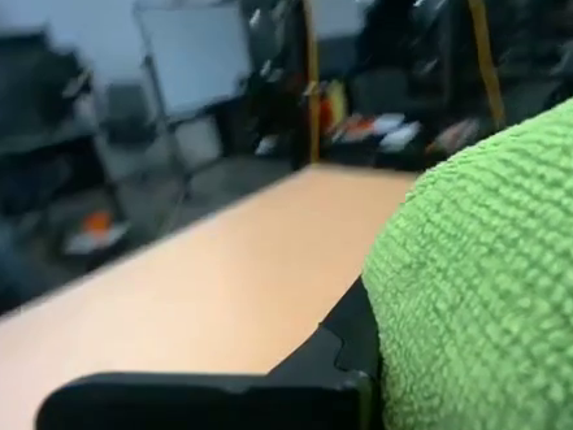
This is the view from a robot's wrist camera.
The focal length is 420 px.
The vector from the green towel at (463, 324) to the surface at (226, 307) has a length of 3.0 feet.
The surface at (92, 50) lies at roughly 12.8 feet from the camera.
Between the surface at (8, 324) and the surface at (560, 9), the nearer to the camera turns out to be the surface at (8, 324).
